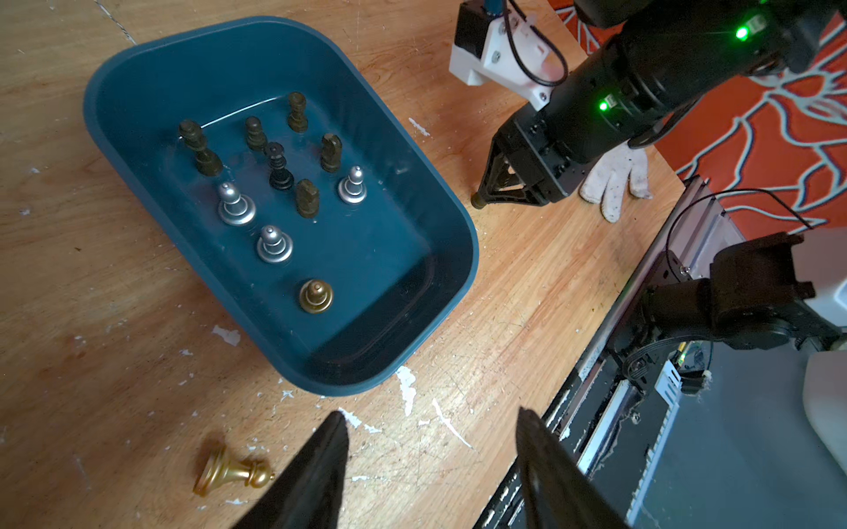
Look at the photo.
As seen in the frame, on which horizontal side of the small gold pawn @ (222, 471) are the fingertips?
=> right
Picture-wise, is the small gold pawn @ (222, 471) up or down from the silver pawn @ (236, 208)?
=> down
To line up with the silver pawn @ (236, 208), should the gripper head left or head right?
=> left
